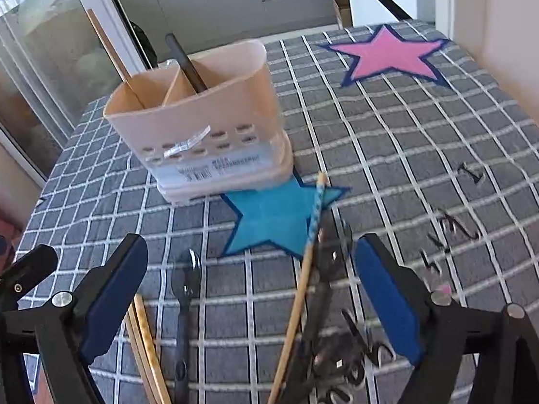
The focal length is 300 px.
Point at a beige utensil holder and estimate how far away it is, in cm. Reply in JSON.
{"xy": [221, 139], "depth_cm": 26.2}
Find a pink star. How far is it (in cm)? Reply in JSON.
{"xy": [385, 52], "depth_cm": 42.8}
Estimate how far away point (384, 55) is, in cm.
42.2
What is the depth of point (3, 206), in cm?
99.0
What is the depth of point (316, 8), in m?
1.749
